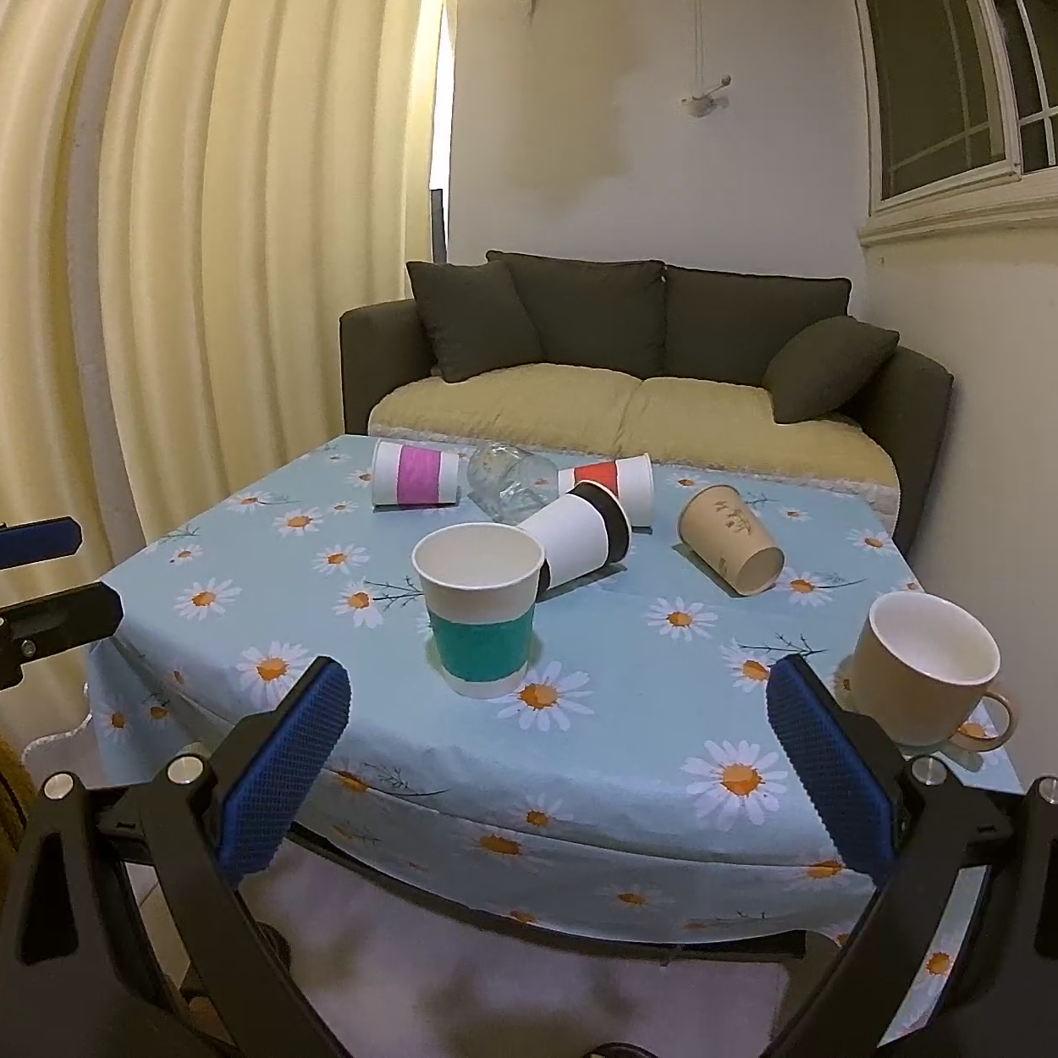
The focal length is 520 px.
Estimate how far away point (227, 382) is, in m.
0.955
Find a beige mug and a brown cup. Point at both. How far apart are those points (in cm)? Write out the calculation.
Beige mug: at (929, 639), depth ≈ 27.2 cm
Brown cup: at (718, 525), depth ≈ 42.1 cm
Difference in the image plane ≈ 13.4 cm
Depth difference = 42.1 - 27.2 = 14.9 cm
Straight-line distance = √(difference in the image plane² + depth difference²) = √(13.4² + 14.9²) = 20.0 cm
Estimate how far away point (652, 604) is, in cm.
40.3
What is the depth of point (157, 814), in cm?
5.0
